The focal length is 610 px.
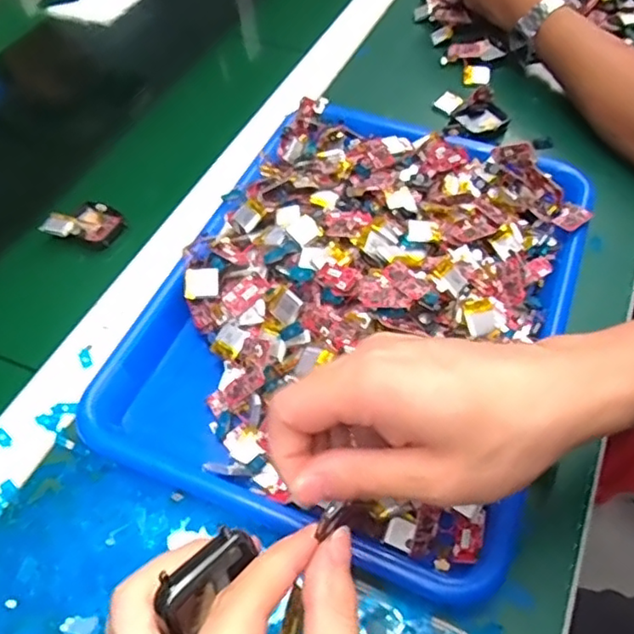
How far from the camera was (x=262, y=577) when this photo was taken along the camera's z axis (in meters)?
0.202

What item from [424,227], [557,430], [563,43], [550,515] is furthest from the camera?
[563,43]

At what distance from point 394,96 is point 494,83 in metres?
0.094

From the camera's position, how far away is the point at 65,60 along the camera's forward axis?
1.260 meters

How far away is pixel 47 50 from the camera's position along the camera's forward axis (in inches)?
47.89

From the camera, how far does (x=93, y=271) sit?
1.553 ft

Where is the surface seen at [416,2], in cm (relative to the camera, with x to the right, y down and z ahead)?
(10.5, -33.3, 64.2)

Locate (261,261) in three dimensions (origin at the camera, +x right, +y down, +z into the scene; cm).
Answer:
(-3.7, -3.7, 40.4)

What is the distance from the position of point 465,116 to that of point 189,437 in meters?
0.358

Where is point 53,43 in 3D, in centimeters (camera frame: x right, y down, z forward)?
(-53.0, -55.1, 122.9)

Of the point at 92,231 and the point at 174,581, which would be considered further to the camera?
the point at 92,231

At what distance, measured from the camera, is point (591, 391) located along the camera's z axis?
0.238 m

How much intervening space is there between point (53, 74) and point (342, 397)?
125.9cm

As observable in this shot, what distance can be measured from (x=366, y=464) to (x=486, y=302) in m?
0.166

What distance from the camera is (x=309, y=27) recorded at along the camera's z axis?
1.303 meters

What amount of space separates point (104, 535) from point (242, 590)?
16.8cm

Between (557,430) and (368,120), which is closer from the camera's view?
(557,430)

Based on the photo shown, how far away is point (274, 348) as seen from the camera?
376 mm

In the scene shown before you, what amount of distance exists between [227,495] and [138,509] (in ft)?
0.189

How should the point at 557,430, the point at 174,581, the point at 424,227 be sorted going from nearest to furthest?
the point at 174,581 → the point at 557,430 → the point at 424,227

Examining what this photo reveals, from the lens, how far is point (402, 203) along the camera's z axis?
16.78 inches

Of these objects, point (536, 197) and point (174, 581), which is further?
point (536, 197)

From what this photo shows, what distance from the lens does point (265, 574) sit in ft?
0.665
